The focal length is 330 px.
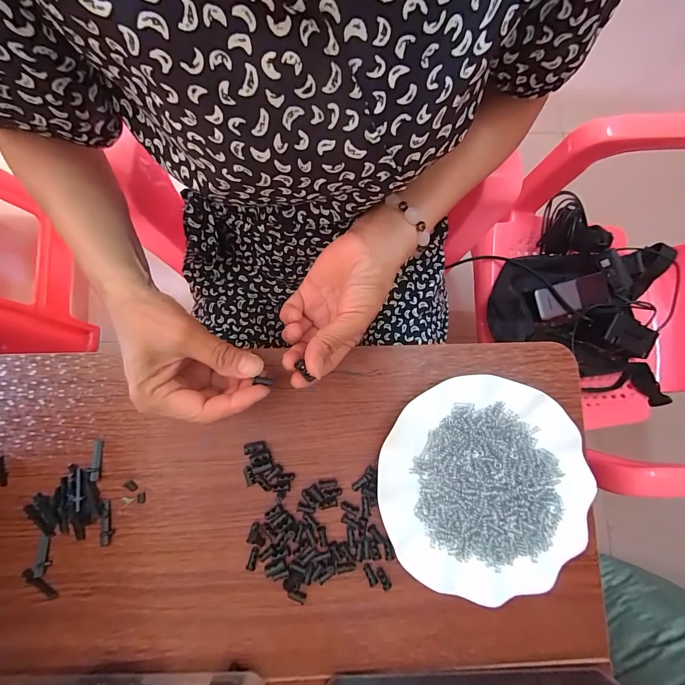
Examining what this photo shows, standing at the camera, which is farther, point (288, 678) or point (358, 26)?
point (288, 678)

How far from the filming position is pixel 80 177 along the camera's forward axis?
28.3cm

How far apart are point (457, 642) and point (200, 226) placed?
0.487 meters

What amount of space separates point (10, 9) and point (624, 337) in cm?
71.0

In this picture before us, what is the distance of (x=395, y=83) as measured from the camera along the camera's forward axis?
172 mm

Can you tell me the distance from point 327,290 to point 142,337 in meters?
0.146

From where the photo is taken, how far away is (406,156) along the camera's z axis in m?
0.205

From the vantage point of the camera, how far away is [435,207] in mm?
279

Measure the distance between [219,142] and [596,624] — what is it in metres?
0.500

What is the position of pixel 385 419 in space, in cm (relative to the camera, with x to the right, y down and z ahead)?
(4.2, 7.4, 31.7)

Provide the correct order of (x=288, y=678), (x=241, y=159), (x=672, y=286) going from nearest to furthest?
(x=241, y=159) → (x=288, y=678) → (x=672, y=286)

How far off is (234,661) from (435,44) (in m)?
0.468

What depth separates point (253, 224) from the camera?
1.098 ft

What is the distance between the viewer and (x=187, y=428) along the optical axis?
308 mm

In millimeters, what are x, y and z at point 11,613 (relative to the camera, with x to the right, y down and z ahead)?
(-289, 237, 285)

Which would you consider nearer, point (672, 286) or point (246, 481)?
point (246, 481)

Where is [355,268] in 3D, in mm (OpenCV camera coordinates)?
(10, -58, 257)

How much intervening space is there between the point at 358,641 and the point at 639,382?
0.589 meters

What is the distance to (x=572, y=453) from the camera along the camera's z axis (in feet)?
0.966

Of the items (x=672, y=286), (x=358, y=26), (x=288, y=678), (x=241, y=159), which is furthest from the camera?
(x=672, y=286)

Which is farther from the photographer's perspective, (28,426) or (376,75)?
(28,426)

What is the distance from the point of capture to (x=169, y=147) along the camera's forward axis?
0.790 feet

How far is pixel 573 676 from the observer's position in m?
0.279
